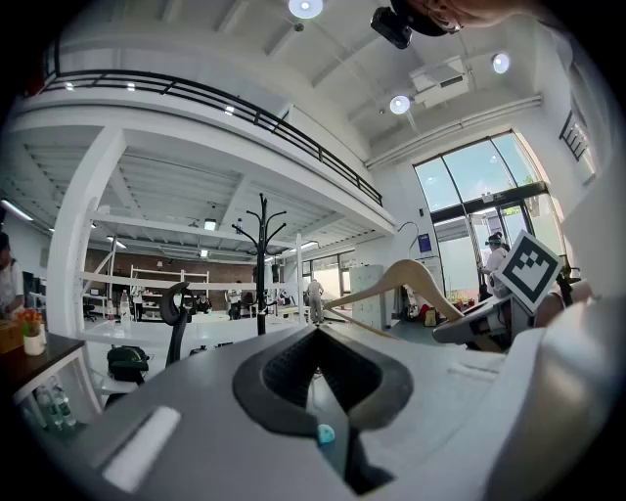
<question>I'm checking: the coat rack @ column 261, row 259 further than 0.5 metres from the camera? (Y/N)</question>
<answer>Y</answer>
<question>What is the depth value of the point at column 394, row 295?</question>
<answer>From the viewpoint of this photo, the point at column 394, row 295 is 3.42 metres away.</answer>
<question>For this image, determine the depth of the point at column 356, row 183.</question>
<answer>From the viewpoint of this photo, the point at column 356, row 183 is 3.28 metres away.</answer>
